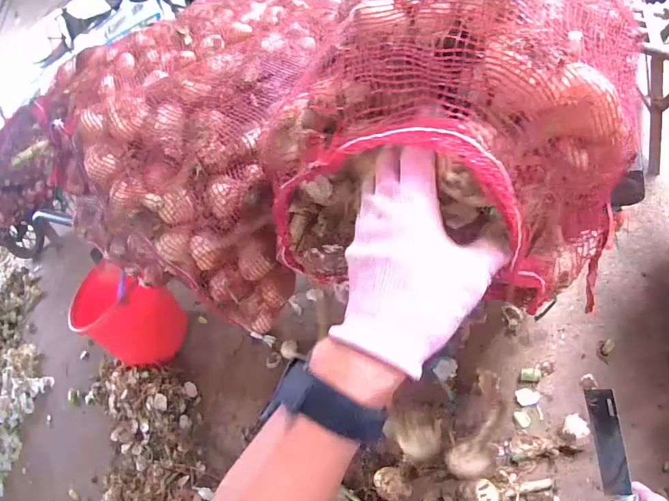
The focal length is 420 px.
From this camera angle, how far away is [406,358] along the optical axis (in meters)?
0.21

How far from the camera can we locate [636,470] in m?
0.47

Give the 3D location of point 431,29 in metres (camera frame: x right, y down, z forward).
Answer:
(0.057, -0.154, 0.256)

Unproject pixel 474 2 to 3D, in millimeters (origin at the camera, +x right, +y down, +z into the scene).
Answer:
(75, -158, 218)

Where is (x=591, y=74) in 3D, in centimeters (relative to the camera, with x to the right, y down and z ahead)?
(15.0, -11.5, 20.7)

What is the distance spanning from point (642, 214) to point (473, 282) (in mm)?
975

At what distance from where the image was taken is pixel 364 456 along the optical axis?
0.70 metres

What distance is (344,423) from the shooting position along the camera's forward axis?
8.17 inches

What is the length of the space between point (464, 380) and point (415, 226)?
595 millimetres

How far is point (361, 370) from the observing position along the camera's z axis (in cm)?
20.7

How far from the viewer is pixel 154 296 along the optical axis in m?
0.99

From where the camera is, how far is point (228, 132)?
0.45 metres

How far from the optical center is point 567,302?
2.501ft

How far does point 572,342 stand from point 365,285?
2.119 feet

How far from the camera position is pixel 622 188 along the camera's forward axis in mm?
309
